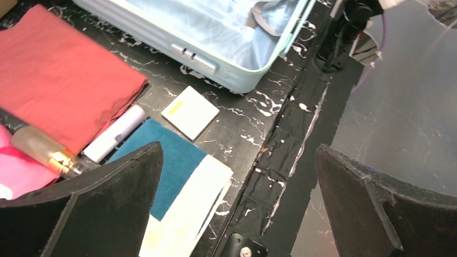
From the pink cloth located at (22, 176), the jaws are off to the right as seen in the photo.
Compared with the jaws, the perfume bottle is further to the left in the image.
